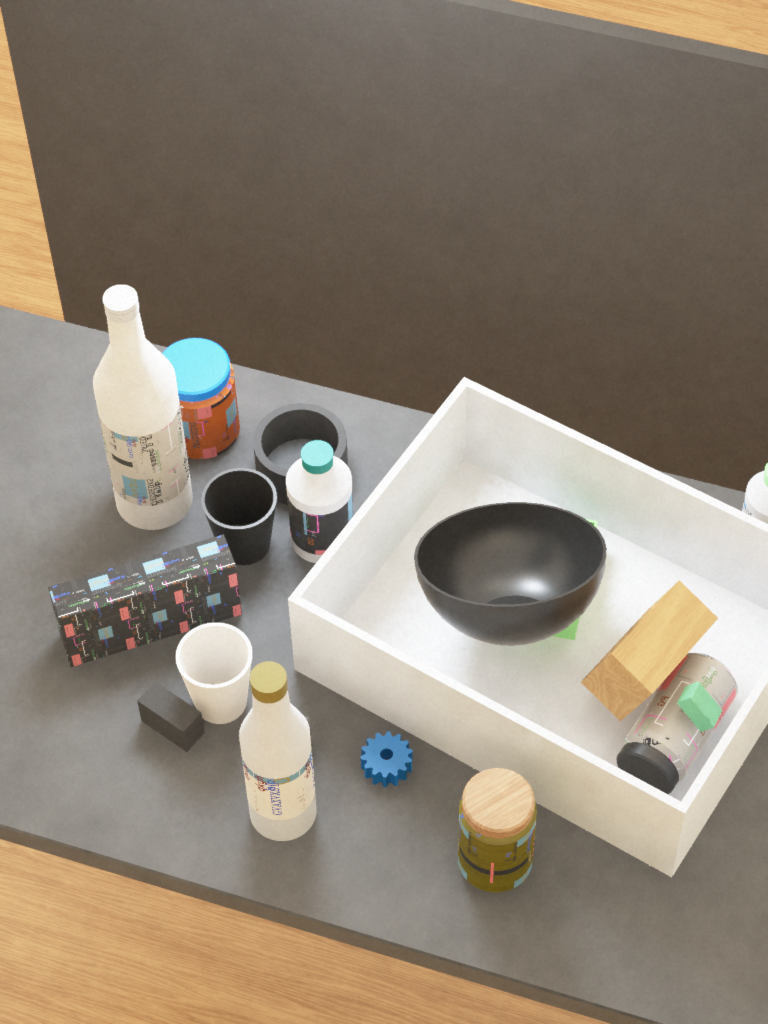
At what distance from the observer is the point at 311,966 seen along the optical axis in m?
2.81

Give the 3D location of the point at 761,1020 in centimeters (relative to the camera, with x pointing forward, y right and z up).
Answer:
(185.6, 31.8, -42.8)

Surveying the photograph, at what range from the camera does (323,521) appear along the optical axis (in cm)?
207.6

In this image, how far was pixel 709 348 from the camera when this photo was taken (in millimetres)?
2569

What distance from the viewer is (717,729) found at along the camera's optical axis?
201.6 centimetres

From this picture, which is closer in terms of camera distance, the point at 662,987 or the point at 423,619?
the point at 662,987

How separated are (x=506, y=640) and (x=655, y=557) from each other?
0.24 metres

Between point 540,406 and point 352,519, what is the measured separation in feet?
2.58

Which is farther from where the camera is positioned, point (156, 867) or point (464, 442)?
point (464, 442)

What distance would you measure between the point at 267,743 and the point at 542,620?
27.2 centimetres

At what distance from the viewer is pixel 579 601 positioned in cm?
193.9

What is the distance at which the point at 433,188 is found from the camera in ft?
8.22

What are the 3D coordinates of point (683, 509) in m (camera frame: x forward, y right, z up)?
(2.050, 0.279, 0.002)

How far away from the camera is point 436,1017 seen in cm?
277.3

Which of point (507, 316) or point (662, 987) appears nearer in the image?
point (662, 987)

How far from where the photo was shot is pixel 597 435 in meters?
2.77

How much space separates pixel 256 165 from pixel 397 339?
0.30 metres
